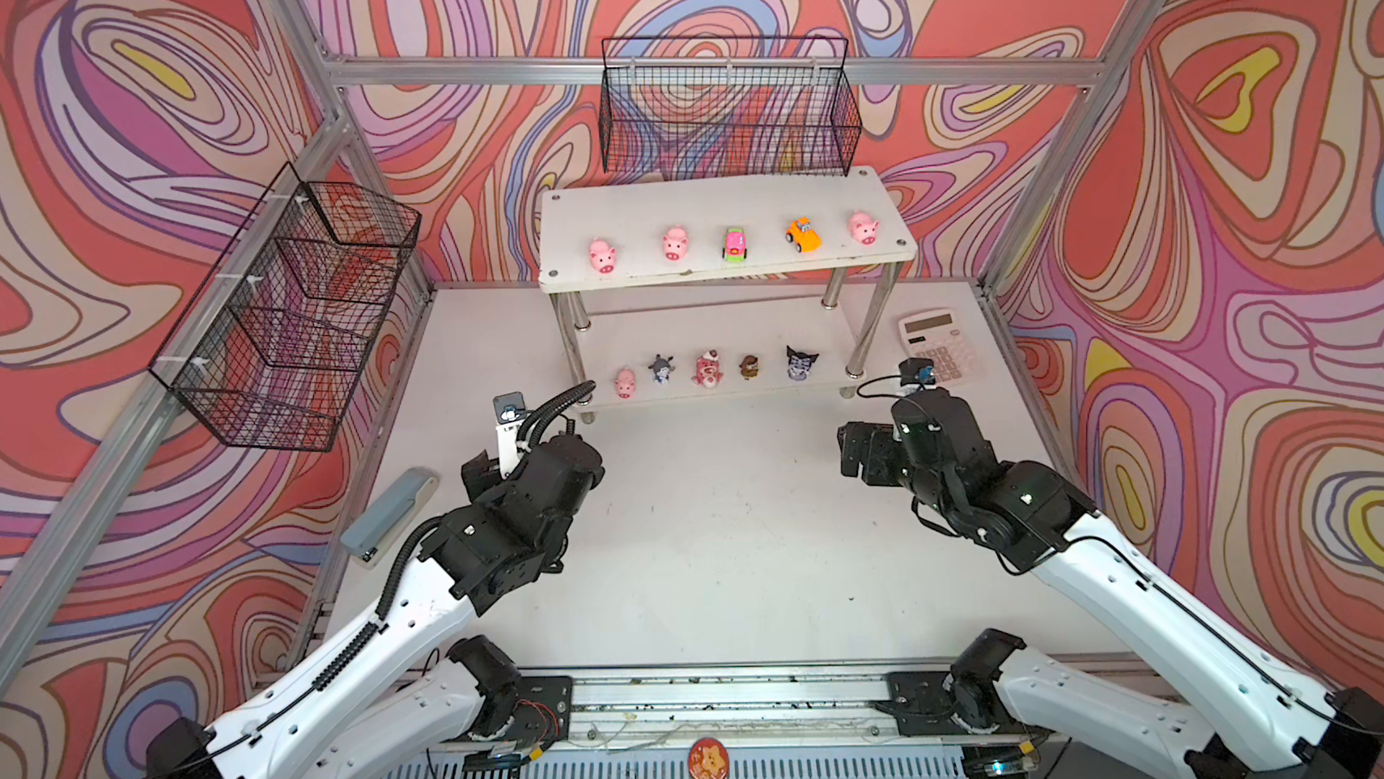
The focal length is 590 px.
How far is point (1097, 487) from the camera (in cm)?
96.7
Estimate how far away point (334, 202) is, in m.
0.96
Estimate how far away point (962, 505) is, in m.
0.53
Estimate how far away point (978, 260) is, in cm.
124.2
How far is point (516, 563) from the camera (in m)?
0.52
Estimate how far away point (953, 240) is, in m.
1.20
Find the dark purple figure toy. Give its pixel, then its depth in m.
(800, 363), 0.962 m
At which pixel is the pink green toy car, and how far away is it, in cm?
(734, 250), 74.9 cm
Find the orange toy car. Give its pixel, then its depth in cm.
(806, 240), 77.5 cm
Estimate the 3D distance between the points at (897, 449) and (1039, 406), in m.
0.61
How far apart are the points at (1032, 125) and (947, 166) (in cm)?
14.1
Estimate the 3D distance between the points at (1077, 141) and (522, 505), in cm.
104.8
